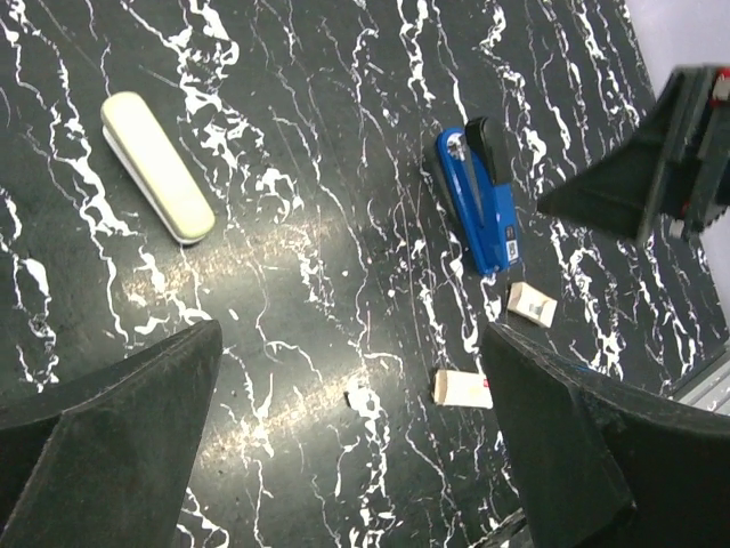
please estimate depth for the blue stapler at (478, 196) ~0.437 m
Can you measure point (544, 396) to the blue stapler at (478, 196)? ~0.360 m
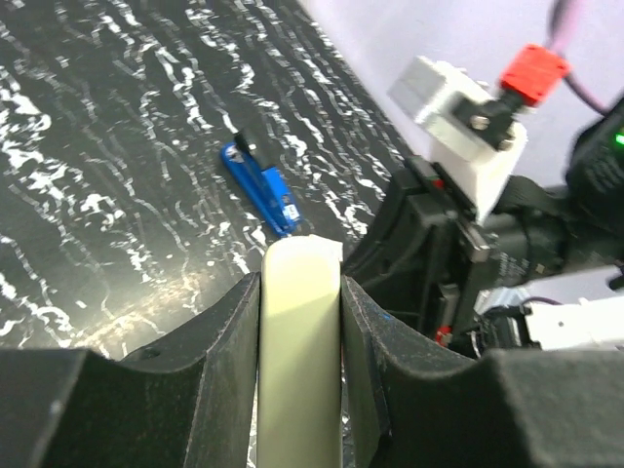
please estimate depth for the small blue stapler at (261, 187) ~0.513 m
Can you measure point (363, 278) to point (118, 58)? ~0.488 m
